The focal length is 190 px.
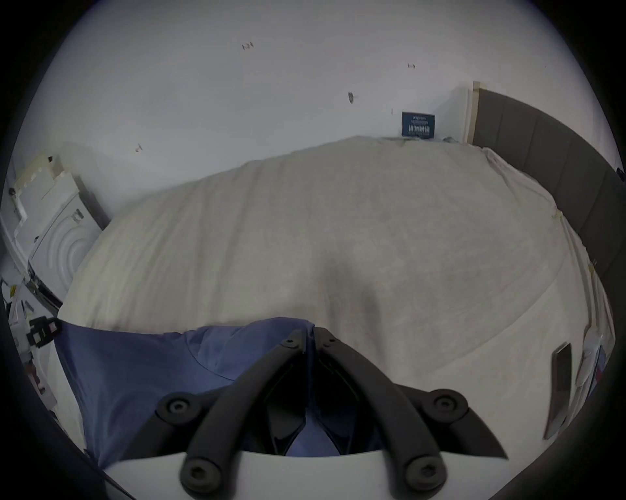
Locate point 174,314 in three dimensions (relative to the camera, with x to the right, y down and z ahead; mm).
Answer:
(-218, 101, 227)

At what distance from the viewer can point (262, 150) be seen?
0.67 metres

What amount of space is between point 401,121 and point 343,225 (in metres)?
0.68

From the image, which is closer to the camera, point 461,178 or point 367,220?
point 367,220

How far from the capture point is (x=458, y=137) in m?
0.63

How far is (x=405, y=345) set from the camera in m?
0.17

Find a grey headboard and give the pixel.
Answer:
(541, 163)

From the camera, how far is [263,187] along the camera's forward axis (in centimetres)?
44.0

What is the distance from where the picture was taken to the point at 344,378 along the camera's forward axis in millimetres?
62

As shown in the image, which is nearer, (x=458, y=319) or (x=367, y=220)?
(x=458, y=319)

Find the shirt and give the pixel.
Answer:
(142, 365)

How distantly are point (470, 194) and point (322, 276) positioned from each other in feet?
1.25

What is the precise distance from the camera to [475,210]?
27.5 centimetres

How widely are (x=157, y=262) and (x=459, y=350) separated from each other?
54.0 cm

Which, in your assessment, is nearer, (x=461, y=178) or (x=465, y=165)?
(x=461, y=178)

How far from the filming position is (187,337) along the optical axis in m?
0.19

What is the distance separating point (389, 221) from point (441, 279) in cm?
12.8

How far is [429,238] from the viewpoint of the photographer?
25.3cm

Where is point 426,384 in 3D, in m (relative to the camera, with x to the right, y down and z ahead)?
(0.117, 0.138, 0.135)
